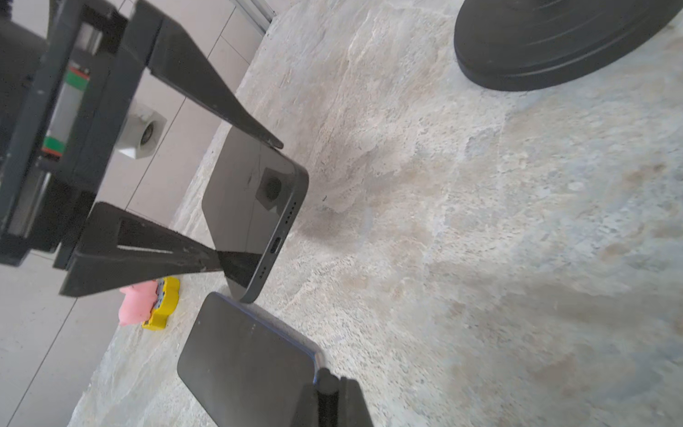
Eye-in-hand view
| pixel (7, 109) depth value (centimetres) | 11 |
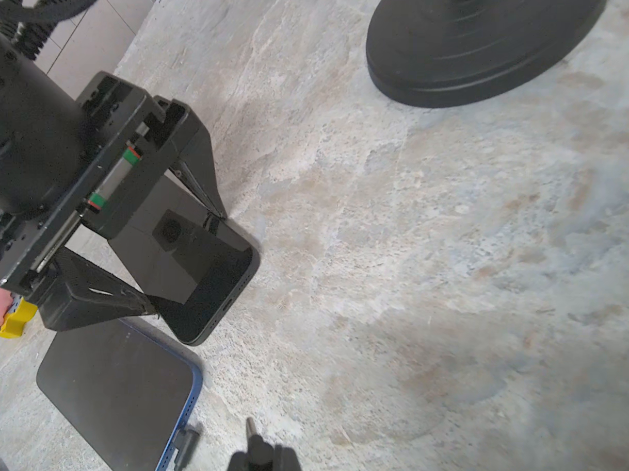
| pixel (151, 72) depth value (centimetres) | 39 |
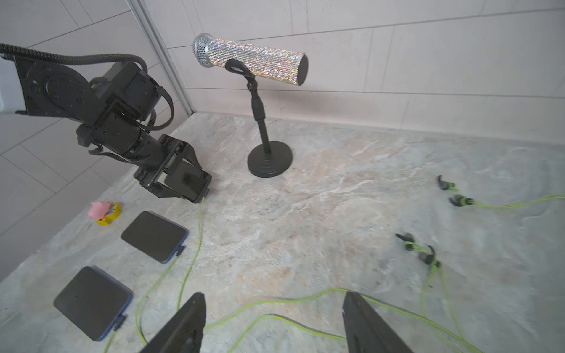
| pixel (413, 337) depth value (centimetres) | 25 |
